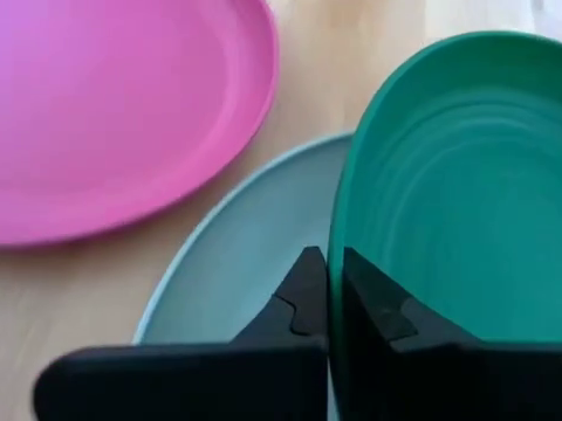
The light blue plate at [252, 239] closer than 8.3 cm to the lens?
no

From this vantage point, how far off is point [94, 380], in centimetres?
around 3.6 cm

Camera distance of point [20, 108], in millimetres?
around 164 mm

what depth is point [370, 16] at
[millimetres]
around 244 mm

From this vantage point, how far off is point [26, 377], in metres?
around 0.125 m

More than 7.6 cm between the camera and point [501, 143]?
yes

